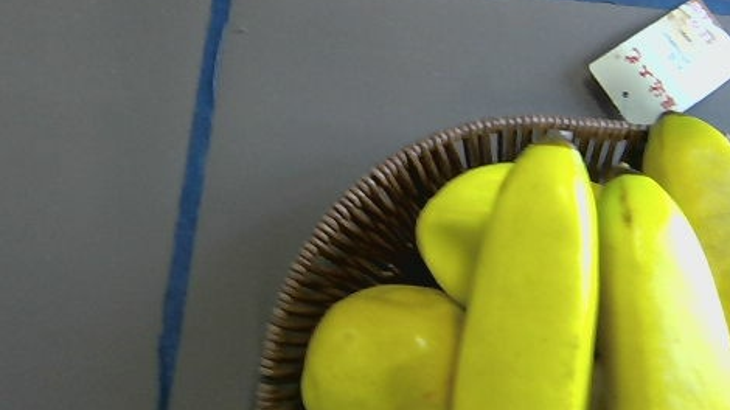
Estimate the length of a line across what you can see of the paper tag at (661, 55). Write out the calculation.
Physical size ≈ 4.2 cm
Edge pixels: (644, 28), (693, 104)
Apparent size = √((693 - 644)² + (104 - 28)²) = 90 px
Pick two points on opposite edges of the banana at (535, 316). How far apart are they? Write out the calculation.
Physical size ≈ 3.9 cm
Edge pixels: (468, 309), (593, 323)
Apparent size = √((593 - 468)² + (323 - 309)²) = 126 px
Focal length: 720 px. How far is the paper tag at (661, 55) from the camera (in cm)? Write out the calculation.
Depth = focal length · physical size / apparent size = 720 · 4.2 / 90 = 33.6 cm
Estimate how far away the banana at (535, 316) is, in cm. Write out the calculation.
Depth = focal length · physical size / apparent size = 720 · 3.9 / 126 = 22.3 cm
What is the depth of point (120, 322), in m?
0.331
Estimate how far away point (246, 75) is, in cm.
35.1
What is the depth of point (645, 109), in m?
0.341
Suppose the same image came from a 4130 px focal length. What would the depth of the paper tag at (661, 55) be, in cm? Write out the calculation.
Depth = focal length · physical size / apparent size = 4130 · 4.2 / 90 = 192.7 cm
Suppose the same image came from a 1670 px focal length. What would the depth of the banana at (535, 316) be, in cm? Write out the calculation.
Depth = focal length · physical size / apparent size = 1670 · 3.9 / 126 = 51.7 cm
